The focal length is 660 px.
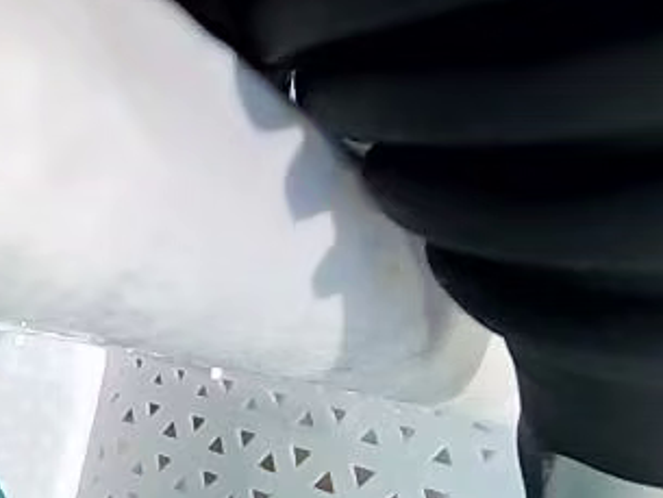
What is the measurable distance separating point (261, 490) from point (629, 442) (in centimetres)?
15.3

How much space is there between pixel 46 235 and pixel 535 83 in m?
0.054

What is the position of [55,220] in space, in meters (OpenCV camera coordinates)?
(-0.033, -0.003, 0.075)

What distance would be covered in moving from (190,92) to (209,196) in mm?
12

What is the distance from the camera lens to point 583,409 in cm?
8.9

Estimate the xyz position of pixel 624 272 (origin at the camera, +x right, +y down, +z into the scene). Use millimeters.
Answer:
(29, 3, 70)

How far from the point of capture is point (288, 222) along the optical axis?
8.0 cm

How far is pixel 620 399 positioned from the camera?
8.3 centimetres

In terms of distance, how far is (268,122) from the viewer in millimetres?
75

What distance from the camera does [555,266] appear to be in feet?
0.234

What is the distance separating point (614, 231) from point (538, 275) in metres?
0.014

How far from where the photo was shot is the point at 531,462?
0.111 metres

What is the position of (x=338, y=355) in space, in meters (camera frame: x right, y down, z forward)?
(0.001, 0.016, 0.097)

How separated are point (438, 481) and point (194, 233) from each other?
0.429ft

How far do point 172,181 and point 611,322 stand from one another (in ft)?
0.168

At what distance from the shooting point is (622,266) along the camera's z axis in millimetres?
69

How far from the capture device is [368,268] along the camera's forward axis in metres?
0.088

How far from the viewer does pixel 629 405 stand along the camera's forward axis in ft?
0.274
